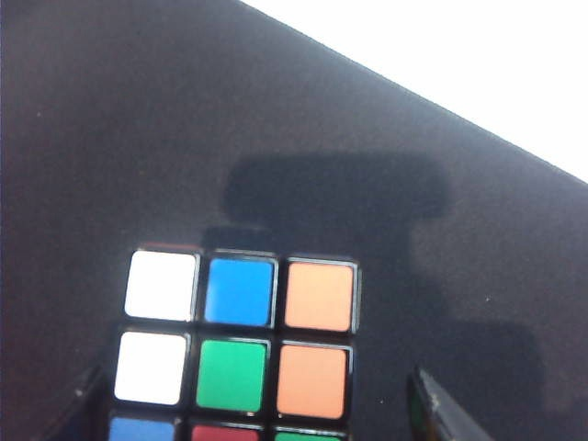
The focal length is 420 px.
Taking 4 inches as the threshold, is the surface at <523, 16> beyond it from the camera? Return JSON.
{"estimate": true}

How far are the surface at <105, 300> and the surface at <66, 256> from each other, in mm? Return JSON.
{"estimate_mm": 23}

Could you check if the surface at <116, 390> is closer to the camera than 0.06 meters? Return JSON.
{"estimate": false}

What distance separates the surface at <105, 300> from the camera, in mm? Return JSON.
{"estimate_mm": 157}

